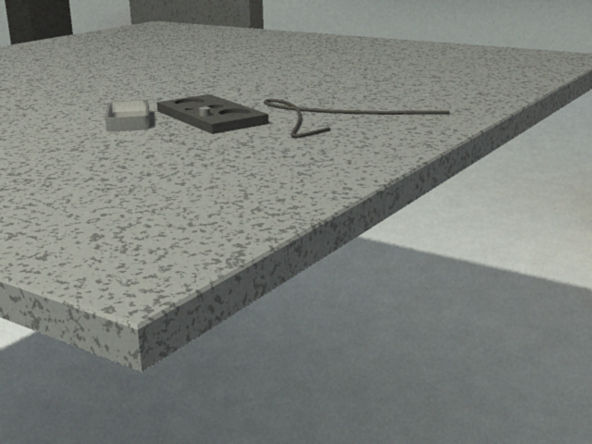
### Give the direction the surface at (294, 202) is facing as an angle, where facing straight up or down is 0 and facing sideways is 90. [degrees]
Approximately 0°

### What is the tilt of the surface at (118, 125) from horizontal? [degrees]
Approximately 90°

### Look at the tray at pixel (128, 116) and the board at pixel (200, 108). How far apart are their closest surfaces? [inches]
Approximately 0.4 inches

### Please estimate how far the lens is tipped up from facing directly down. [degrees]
Approximately 69°

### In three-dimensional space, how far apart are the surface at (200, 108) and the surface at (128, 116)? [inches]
Approximately 3.7 inches

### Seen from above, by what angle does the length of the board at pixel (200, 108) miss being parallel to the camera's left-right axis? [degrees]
Approximately 56°

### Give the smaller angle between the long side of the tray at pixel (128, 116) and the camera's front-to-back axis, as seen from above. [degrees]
Approximately 9°

